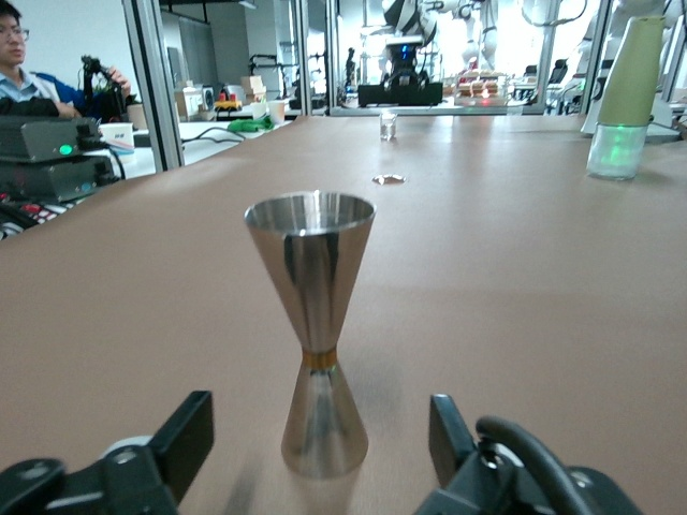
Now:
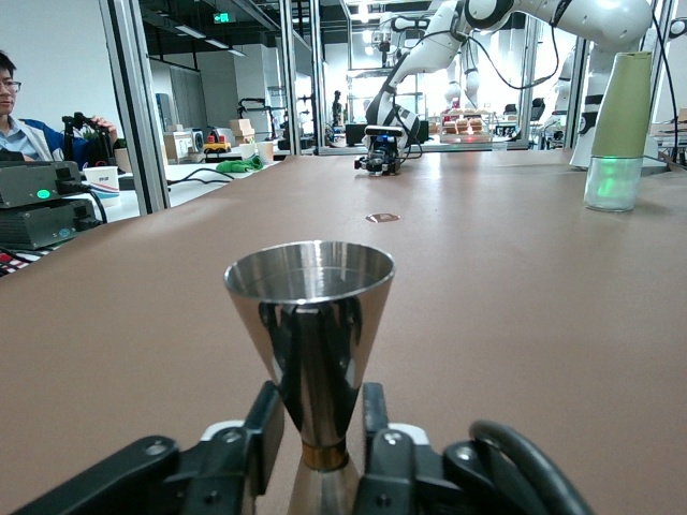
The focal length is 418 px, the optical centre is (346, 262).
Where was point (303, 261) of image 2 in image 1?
[305, 208]
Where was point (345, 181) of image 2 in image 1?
[354, 143]
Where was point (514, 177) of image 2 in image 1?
[523, 143]
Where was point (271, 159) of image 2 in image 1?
[282, 119]
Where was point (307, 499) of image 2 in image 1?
[307, 398]
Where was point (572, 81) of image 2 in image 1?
[594, 42]
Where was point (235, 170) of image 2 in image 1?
[246, 129]
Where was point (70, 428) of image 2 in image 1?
[110, 351]
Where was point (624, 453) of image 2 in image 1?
[576, 383]
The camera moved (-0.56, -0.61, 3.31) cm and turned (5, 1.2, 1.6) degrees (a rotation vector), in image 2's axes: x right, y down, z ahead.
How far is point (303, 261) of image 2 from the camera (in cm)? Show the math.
Match in image 1: (305, 208)
Lens distortion: small
Corrected for the turn = (305, 208) rotated by (-5, -1.2, -1.6) degrees = (295, 246)
Parallax in y = 246 - 261 = -15 px
Pixels from centre = 246 - 262 = -16 px
Depth = (focal length * move down - pixels from centre * move ahead) / parallax = (418 * (-0.61) - (-16) * 3.31) / (-15) = (-254.98 - (-52.96)) / (-15) = -202.02 / (-15) = 13.5 cm
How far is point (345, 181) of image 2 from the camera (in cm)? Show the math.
Match in image 1: (354, 143)
Lens distortion: small
Corrected for the turn = (354, 143) rotated by (-5, -1.2, -1.6) degrees = (342, 182)
Parallax in x = 342 - 345 = -3 px, too small to triangulate
Depth by eye ≈ 108.4 cm
